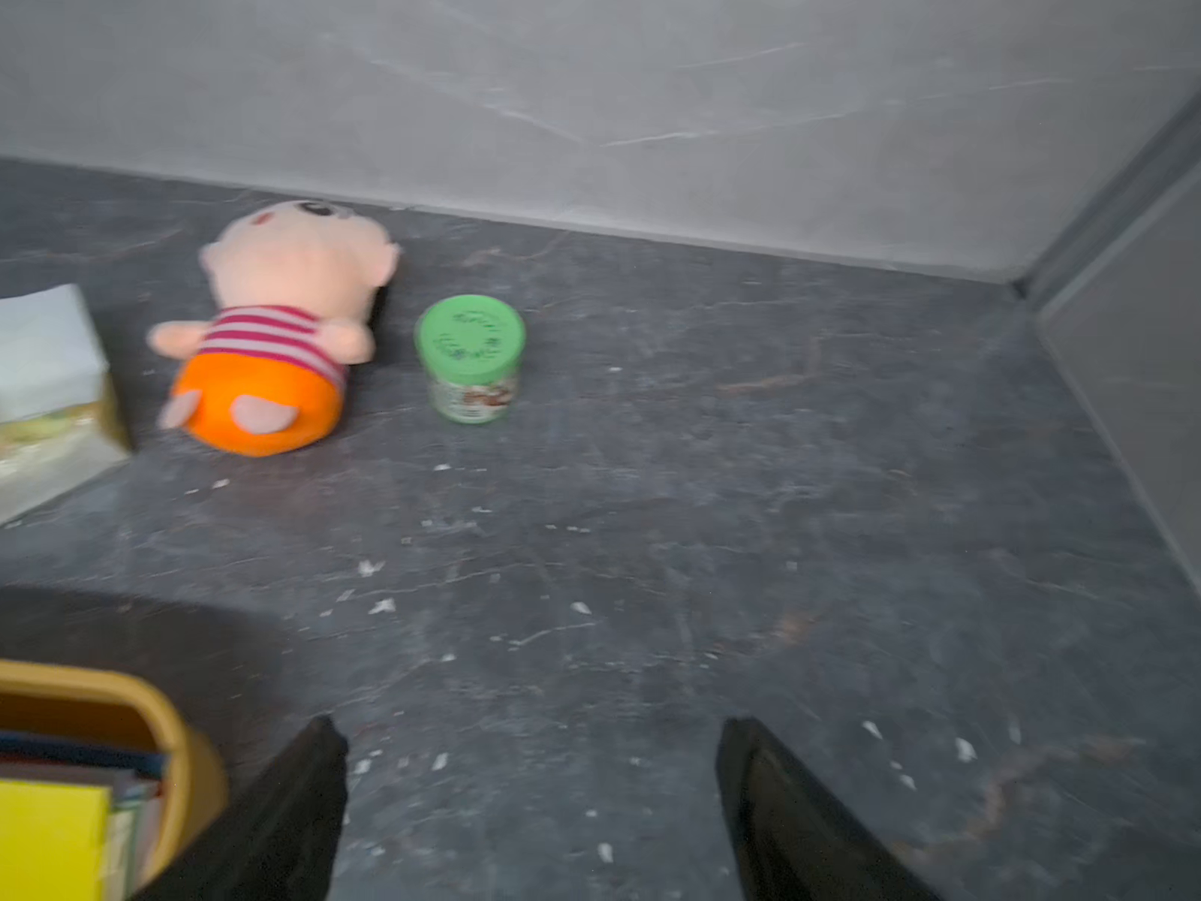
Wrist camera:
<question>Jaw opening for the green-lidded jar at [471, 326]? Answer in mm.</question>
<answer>61 millimetres</answer>
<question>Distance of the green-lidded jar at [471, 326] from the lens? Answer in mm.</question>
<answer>330 millimetres</answer>
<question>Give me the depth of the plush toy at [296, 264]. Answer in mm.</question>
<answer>305 millimetres</answer>
